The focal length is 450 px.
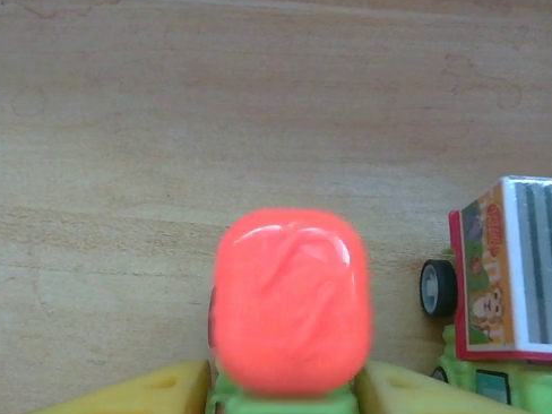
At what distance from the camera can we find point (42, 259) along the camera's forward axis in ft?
0.347

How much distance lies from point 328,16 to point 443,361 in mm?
98

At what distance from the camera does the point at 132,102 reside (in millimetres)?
121

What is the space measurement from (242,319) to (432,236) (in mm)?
61

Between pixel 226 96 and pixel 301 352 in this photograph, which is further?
pixel 226 96

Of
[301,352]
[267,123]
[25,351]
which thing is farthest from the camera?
[267,123]

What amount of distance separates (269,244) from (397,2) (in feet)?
0.326

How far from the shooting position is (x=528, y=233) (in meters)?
0.070

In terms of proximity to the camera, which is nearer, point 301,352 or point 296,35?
point 301,352

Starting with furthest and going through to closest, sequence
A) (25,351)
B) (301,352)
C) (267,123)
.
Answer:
(267,123) > (25,351) > (301,352)

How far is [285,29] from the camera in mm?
129

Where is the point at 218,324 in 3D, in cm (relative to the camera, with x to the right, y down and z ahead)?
(-0.9, 1.8, 6.7)

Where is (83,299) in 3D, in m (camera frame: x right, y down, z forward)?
(-0.045, 0.021, 0.102)

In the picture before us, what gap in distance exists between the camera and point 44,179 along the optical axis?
113mm

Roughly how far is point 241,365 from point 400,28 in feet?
0.351

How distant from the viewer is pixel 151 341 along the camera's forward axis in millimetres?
99

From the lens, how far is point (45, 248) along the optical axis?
107 mm

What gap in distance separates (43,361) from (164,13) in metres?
0.099

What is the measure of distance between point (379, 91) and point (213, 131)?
46 millimetres

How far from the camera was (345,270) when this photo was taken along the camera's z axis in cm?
6.8

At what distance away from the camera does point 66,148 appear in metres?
0.116

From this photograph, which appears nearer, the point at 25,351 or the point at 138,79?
the point at 25,351

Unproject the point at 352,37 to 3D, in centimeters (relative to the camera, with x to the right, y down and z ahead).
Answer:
(2.2, -4.8, 12.8)
